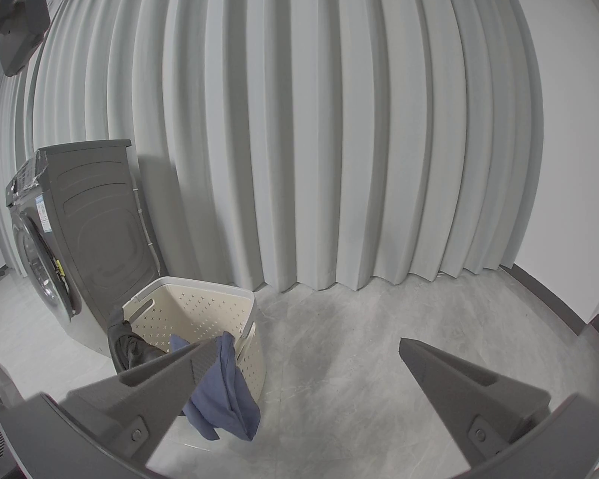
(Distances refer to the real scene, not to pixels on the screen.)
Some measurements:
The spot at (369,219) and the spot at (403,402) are 71.8 cm apart.
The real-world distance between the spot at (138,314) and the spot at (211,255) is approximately 51.8 cm.
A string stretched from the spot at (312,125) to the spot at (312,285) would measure 75.4 cm.
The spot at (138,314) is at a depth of 46.1 cm.
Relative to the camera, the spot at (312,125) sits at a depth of 70.3 cm.
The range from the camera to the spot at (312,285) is 100.4 cm.
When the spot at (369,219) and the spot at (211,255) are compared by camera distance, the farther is the spot at (211,255).
